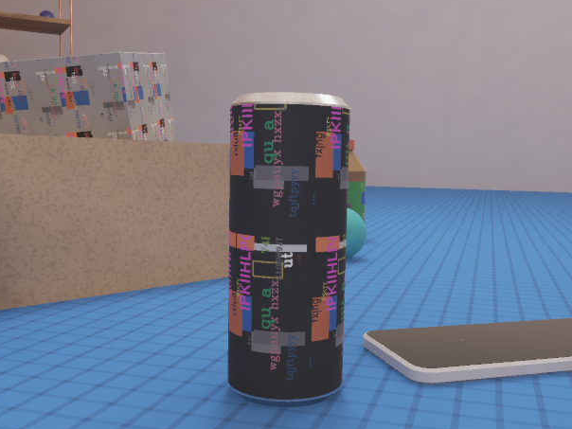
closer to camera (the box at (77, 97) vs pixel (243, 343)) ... pixel (243, 343)
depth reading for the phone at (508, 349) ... 34.2 centimeters
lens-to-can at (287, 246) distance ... 26.9 centimeters
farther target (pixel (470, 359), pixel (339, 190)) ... pixel (470, 359)
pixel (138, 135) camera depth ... 56.4 centimeters
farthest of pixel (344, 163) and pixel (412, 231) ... pixel (412, 231)
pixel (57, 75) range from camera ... 54.3 centimeters
